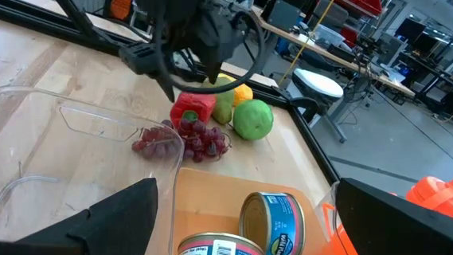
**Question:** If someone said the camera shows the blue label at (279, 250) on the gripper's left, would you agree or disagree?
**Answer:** disagree

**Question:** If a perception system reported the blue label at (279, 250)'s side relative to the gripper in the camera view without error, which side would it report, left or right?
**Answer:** right

